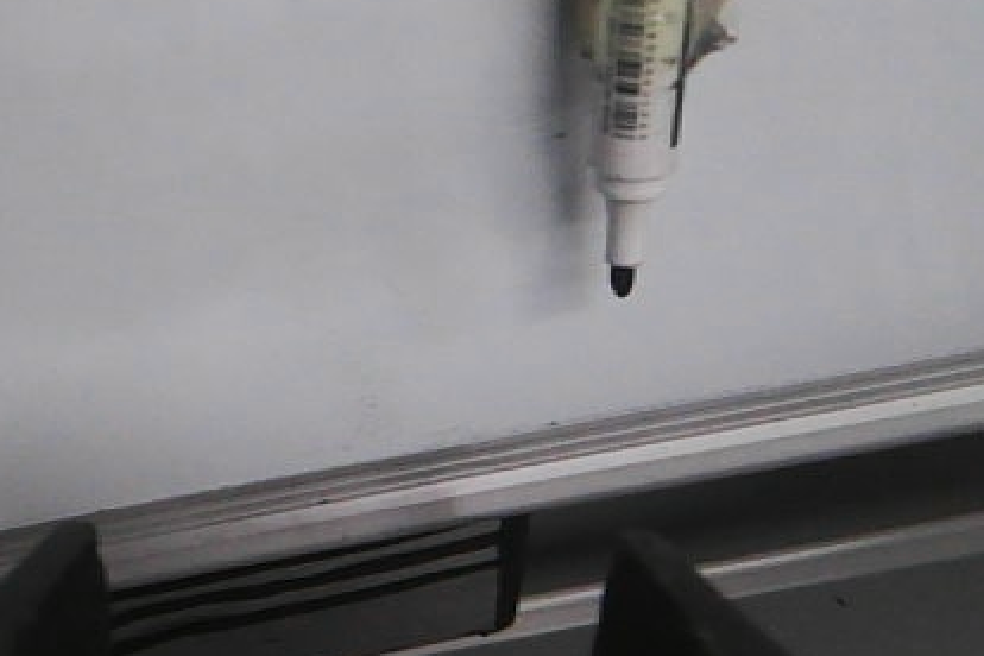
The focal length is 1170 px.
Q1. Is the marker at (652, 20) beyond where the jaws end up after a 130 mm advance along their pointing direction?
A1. no

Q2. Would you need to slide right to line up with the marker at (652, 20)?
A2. yes

